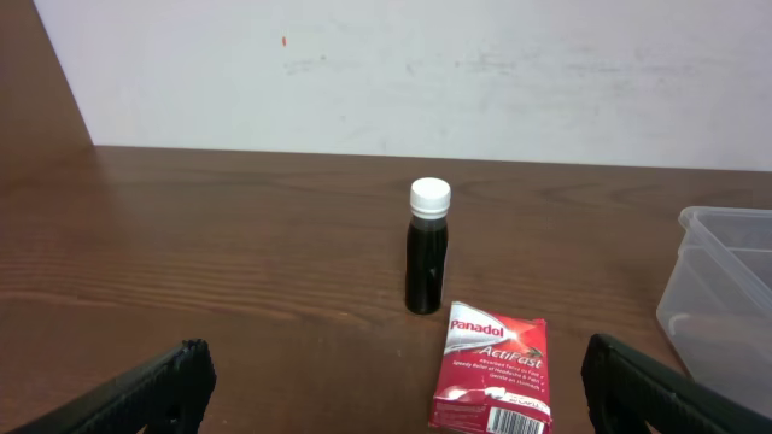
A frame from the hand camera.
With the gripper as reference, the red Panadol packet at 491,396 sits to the right.
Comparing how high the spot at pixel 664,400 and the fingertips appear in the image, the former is lower.
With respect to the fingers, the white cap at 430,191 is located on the right.
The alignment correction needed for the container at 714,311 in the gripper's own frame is 21.3 centimetres to the right and 9.4 centimetres down.
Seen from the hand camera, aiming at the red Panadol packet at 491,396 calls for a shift down.
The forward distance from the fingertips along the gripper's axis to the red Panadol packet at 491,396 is 9.1 centimetres.
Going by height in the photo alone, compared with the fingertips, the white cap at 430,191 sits higher.
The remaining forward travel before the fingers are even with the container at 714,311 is 13.0 centimetres.
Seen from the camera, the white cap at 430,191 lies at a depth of 28.7 centimetres.
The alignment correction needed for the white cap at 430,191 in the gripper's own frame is 3.0 centimetres to the right and 3.7 centimetres down.
